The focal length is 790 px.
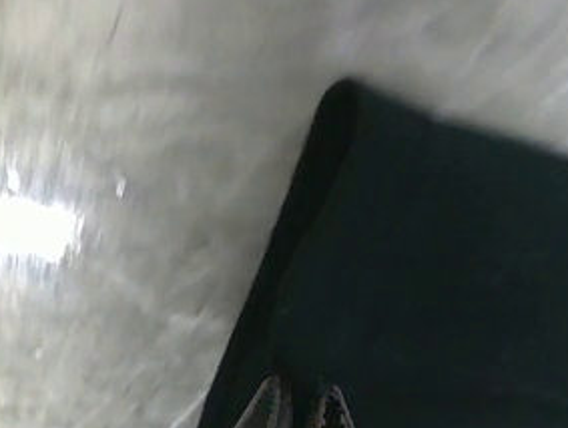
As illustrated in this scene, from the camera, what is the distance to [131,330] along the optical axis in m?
0.179

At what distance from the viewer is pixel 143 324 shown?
0.586ft

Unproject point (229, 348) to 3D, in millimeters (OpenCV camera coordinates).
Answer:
(-13, 32, 183)

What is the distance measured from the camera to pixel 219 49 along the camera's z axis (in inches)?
6.36

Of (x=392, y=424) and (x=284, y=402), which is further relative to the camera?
(x=392, y=424)

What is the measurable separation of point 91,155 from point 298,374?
63mm

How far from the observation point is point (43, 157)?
164mm

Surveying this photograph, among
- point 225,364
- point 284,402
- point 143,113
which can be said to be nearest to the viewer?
point 284,402

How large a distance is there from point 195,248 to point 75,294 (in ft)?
0.092

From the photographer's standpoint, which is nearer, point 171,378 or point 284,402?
point 284,402

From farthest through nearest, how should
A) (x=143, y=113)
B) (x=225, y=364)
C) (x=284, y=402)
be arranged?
(x=225, y=364)
(x=143, y=113)
(x=284, y=402)

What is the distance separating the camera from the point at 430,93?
0.556 ft

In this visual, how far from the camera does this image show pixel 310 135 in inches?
6.65

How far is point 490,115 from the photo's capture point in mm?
173

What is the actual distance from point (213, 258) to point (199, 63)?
0.042 meters

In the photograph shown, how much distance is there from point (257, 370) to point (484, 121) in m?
0.075

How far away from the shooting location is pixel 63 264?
0.563 ft

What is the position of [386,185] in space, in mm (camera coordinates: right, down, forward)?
(21, -6, 162)

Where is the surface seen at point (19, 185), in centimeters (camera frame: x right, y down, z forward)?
(-5.4, -0.5, 16.5)

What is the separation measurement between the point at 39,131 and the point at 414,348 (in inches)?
3.49

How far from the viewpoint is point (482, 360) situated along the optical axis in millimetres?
168

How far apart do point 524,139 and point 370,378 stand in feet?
0.209
